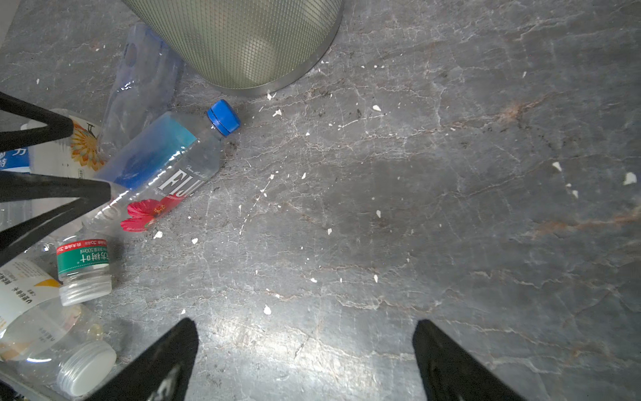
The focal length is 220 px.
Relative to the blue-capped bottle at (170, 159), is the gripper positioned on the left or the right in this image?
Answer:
Right.
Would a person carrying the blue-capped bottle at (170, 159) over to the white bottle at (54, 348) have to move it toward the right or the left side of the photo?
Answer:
Left.
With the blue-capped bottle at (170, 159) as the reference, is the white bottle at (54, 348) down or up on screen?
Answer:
Down.
